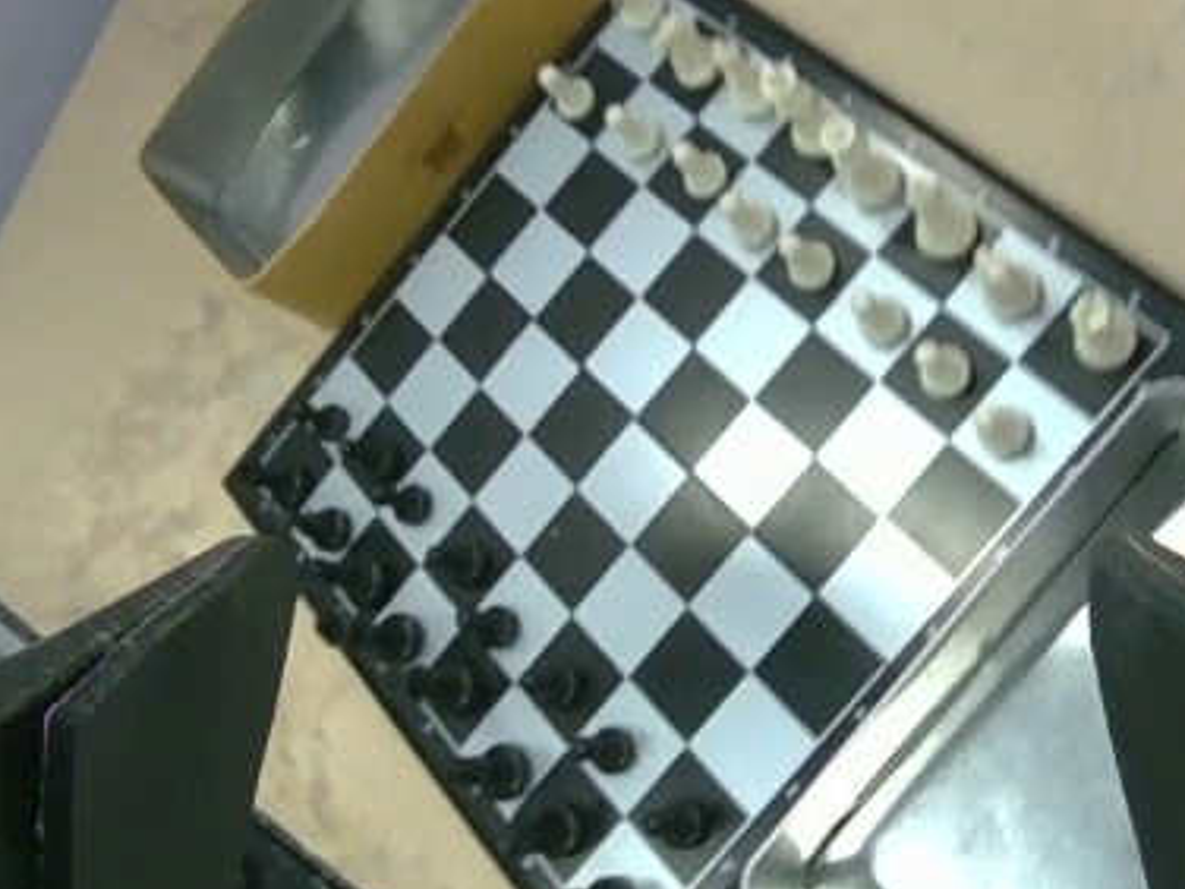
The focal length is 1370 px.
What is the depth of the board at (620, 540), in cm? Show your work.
Physical span ≈ 27.8 cm
Endpoints: (432, 768), (948, 143)
Span in the image = sqrt((948 - 432)^2 + (768 - 143)^2) = 810 px
Distance = focal length * physical span / span in the image = 1370 * 27.8 / 810 = 47.0 cm
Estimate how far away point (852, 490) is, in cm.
43.6
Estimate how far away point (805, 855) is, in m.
0.41
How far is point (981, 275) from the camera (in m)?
0.41
